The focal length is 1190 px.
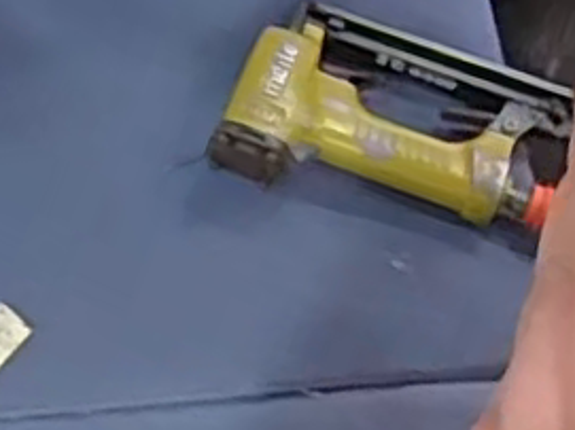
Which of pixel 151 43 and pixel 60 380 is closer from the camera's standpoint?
pixel 60 380

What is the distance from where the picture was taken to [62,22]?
2.544ft

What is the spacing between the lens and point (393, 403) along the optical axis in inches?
27.58

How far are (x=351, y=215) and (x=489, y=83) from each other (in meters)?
0.121

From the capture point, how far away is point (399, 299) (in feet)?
2.338

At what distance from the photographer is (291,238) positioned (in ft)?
2.348

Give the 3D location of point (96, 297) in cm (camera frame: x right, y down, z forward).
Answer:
(-11.4, 4.9, 70.2)

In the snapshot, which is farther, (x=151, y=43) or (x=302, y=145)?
(x=151, y=43)

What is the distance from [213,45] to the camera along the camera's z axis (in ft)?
2.588

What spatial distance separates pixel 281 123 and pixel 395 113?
8.8cm

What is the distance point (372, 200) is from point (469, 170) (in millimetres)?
60

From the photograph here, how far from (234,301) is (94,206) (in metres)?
0.102

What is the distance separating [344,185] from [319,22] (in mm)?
107

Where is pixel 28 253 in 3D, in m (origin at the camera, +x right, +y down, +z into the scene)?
(-0.156, 0.023, 0.704)

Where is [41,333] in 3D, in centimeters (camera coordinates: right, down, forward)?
(-14.5, 7.0, 69.4)

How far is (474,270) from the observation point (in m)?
0.718

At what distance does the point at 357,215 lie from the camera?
72.4 centimetres

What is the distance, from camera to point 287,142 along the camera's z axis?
0.701m

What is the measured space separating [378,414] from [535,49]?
3.630ft

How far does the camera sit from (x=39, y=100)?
73.7 cm
